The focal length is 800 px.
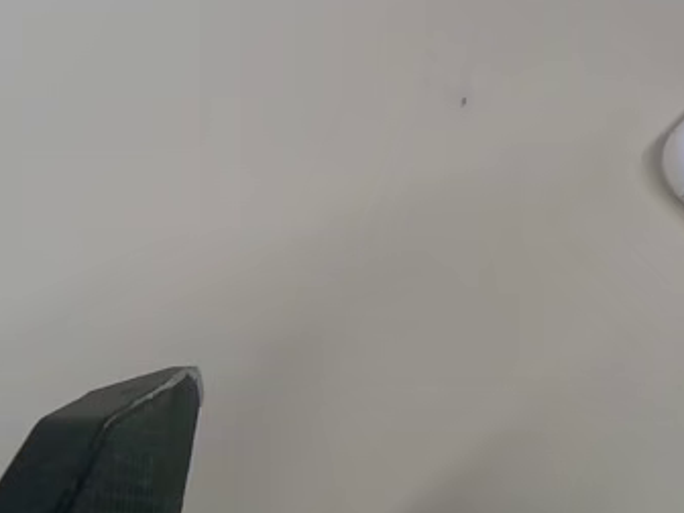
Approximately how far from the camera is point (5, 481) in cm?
7.0

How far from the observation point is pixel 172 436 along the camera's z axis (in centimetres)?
9.1

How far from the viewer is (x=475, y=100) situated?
20.3 centimetres

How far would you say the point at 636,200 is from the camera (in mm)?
199

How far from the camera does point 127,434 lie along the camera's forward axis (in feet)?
0.256

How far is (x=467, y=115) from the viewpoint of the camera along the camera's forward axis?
0.655ft

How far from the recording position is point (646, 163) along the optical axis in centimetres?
20.7
